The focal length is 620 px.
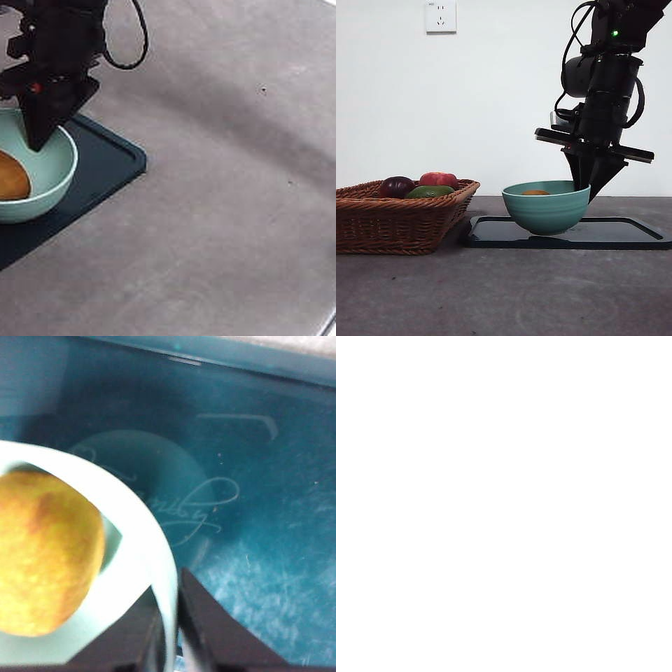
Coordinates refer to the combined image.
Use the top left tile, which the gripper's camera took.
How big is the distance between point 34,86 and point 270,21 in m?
0.563

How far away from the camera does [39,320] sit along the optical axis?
1.707ft

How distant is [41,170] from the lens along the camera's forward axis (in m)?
0.628

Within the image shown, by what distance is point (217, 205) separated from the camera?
0.658 m

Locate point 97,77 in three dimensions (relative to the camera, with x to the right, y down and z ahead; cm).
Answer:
(-8.6, -11.4, 82.4)

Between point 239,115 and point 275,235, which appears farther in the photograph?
point 239,115

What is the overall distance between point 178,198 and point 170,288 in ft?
0.415

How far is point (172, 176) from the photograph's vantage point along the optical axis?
27.04 inches

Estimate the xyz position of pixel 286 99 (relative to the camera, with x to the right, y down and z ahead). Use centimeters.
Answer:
(16.2, -9.6, 85.1)

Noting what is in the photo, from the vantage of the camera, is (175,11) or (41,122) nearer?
(41,122)

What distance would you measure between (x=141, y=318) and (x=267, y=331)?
11.0 cm

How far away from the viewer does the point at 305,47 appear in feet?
3.213

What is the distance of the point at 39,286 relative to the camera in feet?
1.802

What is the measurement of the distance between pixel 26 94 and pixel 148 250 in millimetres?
176

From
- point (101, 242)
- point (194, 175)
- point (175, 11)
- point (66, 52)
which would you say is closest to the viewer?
point (66, 52)

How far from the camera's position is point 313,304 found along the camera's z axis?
1.849 feet

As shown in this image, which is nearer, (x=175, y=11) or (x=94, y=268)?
(x=94, y=268)

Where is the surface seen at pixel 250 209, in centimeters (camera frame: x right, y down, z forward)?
(8.8, 4.4, 66.1)

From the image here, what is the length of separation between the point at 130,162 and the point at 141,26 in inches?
12.80

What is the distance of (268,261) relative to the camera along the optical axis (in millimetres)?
601

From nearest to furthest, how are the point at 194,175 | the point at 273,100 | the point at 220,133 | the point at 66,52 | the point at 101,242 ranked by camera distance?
the point at 66,52 → the point at 101,242 → the point at 194,175 → the point at 220,133 → the point at 273,100

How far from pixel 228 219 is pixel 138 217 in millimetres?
93

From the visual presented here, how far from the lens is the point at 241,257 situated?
0.603 metres
